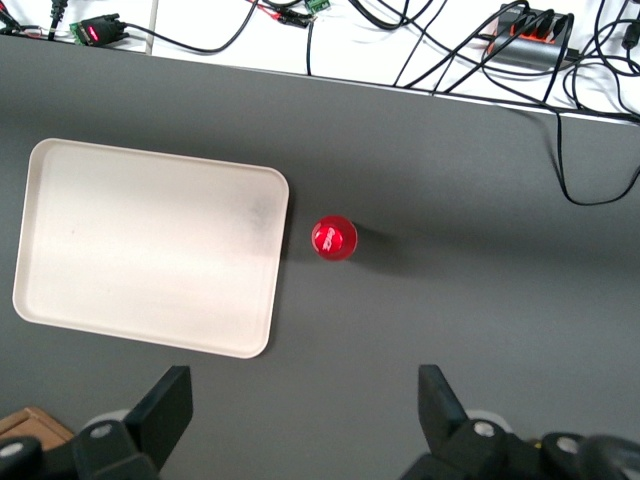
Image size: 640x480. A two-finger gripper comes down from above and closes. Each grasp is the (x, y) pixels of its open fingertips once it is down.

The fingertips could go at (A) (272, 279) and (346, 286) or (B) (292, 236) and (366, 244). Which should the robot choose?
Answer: B

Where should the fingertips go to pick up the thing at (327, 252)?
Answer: [[325, 210], [345, 267]]

